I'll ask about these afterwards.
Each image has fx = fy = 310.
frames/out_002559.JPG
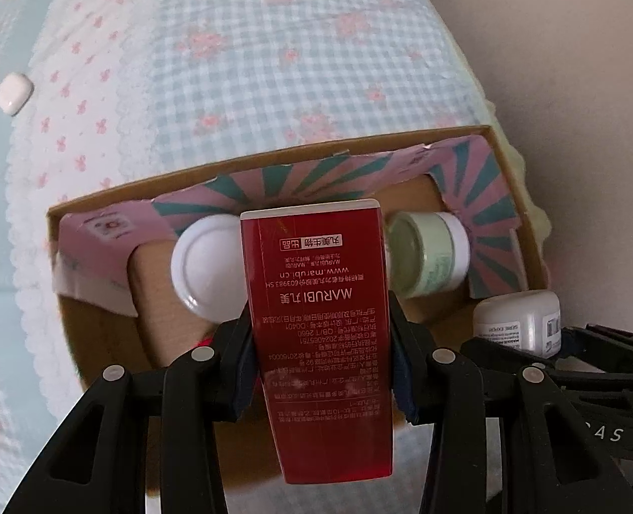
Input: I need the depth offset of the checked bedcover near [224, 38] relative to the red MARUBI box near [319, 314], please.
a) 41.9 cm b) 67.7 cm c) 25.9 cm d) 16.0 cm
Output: d
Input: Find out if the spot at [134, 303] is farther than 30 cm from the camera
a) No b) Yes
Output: a
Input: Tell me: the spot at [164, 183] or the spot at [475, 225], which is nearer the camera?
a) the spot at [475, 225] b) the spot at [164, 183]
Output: b
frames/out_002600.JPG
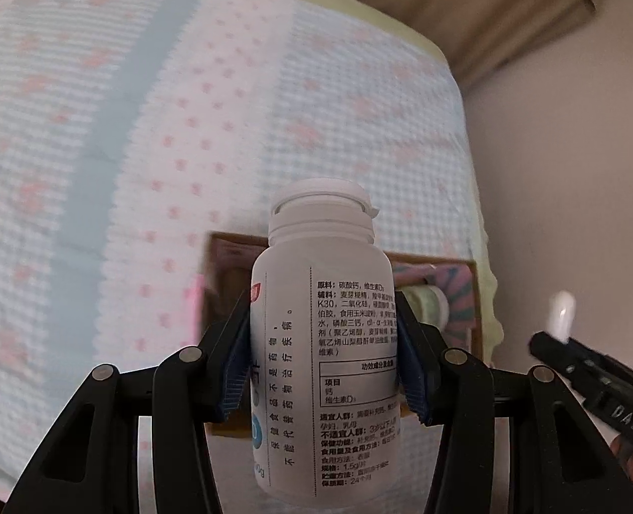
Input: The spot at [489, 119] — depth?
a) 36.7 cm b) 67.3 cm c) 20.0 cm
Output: b
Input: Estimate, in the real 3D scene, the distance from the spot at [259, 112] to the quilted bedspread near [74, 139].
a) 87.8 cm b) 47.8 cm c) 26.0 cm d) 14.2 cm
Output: c
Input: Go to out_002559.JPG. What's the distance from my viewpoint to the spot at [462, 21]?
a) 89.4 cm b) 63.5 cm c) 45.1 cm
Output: c
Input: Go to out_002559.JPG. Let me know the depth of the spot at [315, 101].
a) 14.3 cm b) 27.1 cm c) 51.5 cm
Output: b
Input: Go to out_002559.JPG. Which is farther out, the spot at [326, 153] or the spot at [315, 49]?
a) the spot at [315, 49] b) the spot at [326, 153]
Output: a
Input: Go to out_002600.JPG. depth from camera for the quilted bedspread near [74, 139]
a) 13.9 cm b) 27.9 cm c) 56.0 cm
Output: b
